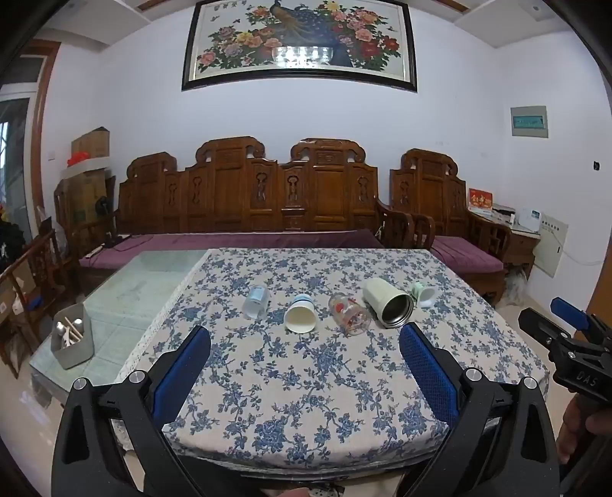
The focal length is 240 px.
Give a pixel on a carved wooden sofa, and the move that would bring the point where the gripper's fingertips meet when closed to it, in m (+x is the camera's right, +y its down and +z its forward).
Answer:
[249,199], offset (-0.392, -0.458, 1.439)

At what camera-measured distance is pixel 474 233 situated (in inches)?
57.93

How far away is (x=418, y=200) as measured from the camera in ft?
5.204

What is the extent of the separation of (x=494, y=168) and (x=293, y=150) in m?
1.793

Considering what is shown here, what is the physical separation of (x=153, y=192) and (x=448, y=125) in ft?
7.977

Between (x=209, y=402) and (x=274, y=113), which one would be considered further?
(x=274, y=113)

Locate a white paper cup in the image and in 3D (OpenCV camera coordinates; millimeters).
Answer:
(300,317), at (-10, 127, 506)

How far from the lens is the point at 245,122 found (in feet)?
4.749

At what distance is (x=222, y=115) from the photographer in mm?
1417

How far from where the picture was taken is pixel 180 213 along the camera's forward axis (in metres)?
1.574

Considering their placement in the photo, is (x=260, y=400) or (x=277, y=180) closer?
(x=260, y=400)

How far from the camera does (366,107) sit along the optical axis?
141.0cm

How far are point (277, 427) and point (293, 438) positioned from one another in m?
0.033

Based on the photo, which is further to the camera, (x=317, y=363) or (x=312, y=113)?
(x=312, y=113)

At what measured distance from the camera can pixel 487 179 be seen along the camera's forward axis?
59.96 inches

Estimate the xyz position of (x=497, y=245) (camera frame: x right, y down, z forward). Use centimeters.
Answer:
(131.2, -9.9, 120.7)

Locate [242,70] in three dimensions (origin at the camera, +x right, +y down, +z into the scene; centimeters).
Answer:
(-46.5, -140.2, 127.2)

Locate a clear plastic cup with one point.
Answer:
(255, 302)

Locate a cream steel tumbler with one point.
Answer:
(388,302)

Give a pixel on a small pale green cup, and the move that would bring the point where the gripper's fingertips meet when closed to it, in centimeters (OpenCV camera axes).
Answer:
(424, 294), offset (33.6, 6.4, 47.3)

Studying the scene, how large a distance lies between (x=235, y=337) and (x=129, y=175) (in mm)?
1896

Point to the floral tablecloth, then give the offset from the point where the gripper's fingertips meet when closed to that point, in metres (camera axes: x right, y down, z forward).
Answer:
(306, 382), offset (0.002, 0.186, 0.252)

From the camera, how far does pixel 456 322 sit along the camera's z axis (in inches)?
20.66
